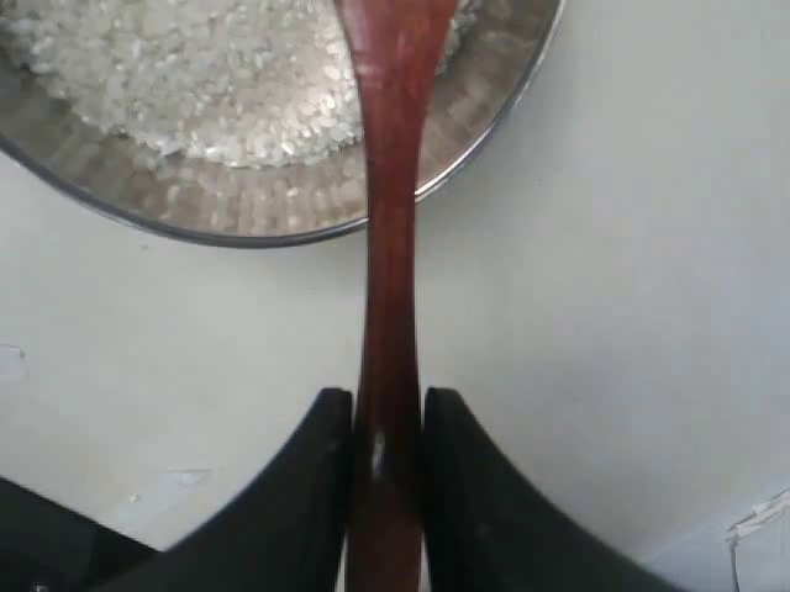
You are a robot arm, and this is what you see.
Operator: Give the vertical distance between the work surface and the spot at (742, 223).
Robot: Its height is 0 mm.
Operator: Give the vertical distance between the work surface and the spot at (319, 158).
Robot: It's 39 mm up.
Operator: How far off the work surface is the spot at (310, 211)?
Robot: It's 56 mm up.
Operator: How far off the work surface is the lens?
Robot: It's 204 mm up.
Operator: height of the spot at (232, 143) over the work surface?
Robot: Its height is 42 mm.
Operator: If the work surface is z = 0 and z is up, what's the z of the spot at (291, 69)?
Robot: It's 43 mm up.
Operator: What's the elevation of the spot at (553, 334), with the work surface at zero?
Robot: It's 0 mm up.
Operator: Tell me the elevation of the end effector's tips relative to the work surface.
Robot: The tips are 125 mm up.
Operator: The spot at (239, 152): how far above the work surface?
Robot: It's 41 mm up.
